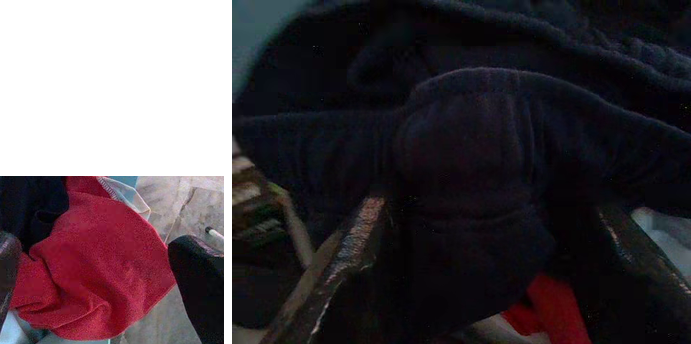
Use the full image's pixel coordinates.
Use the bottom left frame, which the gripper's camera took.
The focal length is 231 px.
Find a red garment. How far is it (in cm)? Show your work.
Location: (96, 266)
Edge pixels: (27, 322), (137, 213)
Size in pixels = √((137 - 27)² + (322 - 213)²) = 155 px
True size ≈ 11.4 cm
Distance from the camera = focal length · true size / size in pixels = 231 · 11.4 / 155 = 17.0 cm
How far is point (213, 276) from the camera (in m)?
0.07
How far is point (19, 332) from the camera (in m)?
0.16
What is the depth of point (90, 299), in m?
0.16
